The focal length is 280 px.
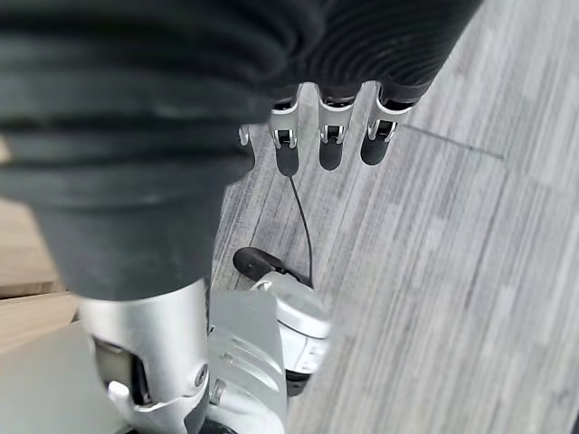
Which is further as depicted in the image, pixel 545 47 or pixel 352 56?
pixel 545 47

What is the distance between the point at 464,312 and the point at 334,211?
0.364 m

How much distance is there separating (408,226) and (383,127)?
55.1cm

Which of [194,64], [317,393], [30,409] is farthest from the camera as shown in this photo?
[317,393]

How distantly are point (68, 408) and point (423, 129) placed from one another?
0.740 m

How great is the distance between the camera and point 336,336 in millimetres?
636

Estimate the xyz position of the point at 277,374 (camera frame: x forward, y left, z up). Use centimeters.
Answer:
(17.5, -0.1, -8.8)

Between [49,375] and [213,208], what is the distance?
0.098 metres

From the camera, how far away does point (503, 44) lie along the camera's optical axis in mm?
652

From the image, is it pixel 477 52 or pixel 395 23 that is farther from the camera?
pixel 477 52

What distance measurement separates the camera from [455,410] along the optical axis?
24.74 inches

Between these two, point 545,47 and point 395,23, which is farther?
point 545,47

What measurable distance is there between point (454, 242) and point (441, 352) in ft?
0.798

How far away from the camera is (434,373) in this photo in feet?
2.071

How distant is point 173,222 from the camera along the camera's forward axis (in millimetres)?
68

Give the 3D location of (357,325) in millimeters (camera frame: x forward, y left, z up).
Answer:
(636, -184, -209)

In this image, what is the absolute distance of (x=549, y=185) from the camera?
64.0cm

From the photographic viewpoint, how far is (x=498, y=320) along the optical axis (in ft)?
2.076

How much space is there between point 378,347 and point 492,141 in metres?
0.529

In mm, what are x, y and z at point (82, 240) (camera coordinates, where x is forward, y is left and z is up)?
(63, 42, -2)

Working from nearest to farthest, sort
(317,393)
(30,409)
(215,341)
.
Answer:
(30,409) < (215,341) < (317,393)

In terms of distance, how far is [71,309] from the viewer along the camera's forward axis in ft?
1.940

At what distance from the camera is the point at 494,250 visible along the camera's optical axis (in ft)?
2.090
